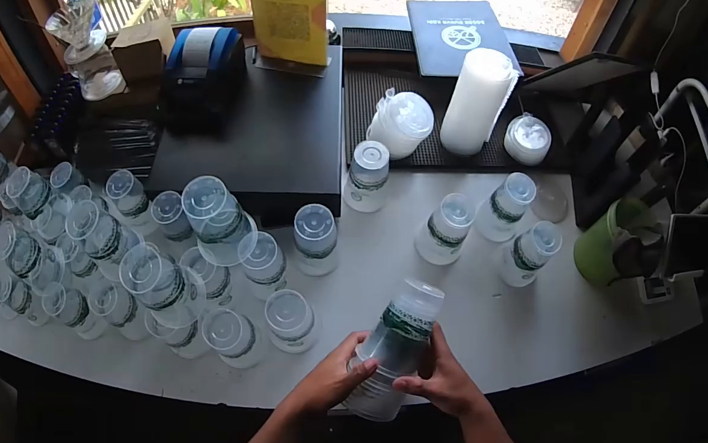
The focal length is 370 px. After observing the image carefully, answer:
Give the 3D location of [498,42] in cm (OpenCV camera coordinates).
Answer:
(35.1, -42.4, 76.8)

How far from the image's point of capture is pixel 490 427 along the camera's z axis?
1.324ft

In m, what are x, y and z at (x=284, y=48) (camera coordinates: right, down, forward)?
(-0.139, -0.337, 0.661)

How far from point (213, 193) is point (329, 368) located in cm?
25.7

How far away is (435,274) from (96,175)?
0.72 metres

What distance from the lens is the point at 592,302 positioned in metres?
0.60

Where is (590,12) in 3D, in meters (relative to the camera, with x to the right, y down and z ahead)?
(0.592, -0.502, 0.671)

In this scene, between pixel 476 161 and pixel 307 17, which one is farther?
pixel 476 161

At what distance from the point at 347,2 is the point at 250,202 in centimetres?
287.5

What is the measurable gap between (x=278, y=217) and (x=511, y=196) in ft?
1.29

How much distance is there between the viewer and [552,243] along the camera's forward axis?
0.53 metres

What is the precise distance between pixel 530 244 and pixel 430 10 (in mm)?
654

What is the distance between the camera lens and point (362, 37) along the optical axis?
32.05 inches

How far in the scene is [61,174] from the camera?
534 millimetres

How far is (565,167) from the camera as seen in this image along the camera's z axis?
2.412ft

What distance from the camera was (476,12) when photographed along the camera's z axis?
2.684 ft

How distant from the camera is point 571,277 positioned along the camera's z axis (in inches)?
24.17

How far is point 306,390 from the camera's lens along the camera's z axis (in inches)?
16.65

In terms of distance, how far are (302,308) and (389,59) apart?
618 millimetres
